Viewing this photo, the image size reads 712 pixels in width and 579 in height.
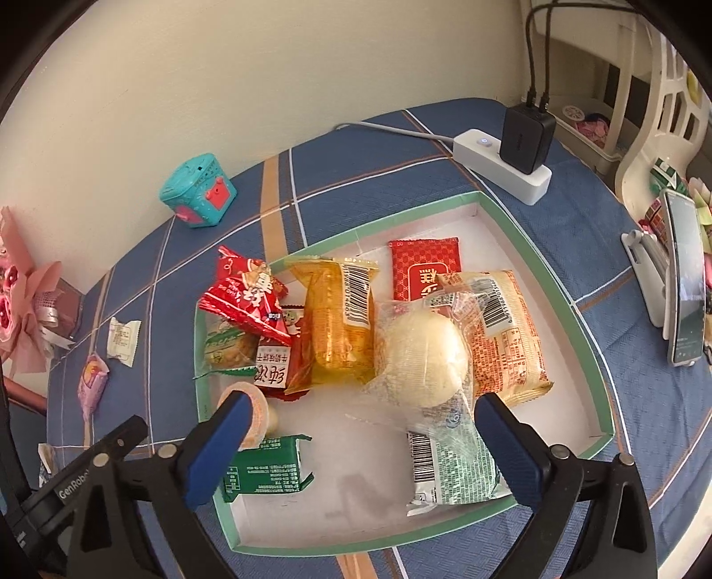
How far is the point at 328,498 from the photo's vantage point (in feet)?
0.550

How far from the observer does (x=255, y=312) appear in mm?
179

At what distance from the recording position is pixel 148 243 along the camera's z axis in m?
0.381

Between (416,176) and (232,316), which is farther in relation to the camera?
(416,176)

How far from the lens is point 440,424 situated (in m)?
0.149

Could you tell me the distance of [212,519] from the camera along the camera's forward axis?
17.2 centimetres

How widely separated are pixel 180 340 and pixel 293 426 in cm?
17.5

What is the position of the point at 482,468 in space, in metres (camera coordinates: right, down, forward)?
(0.072, 0.092, 0.132)

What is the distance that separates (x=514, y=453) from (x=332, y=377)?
4.73 inches

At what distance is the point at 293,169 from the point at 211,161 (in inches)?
4.61

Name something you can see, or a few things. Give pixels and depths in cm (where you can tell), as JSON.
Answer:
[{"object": "orange pack", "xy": [507, 338], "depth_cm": 14.8}, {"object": "green-rimmed white tray", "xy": [540, 263], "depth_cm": 17.8}, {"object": "red bag", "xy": [247, 303], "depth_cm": 17.7}, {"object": "green carton", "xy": [263, 467], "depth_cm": 16.1}, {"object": "stand", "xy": [647, 279]}, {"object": "yellow cake pack", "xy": [337, 324], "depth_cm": 16.7}]

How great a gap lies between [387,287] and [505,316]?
103 millimetres

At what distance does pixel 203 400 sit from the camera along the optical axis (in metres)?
0.198

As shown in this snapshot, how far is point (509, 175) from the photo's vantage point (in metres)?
0.229

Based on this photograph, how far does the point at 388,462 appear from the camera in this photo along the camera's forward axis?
0.171 metres

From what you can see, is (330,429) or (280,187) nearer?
(330,429)

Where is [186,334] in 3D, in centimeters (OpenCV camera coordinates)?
(-19.6, 2.3, 26.1)

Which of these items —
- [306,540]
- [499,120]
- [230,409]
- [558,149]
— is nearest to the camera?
[230,409]
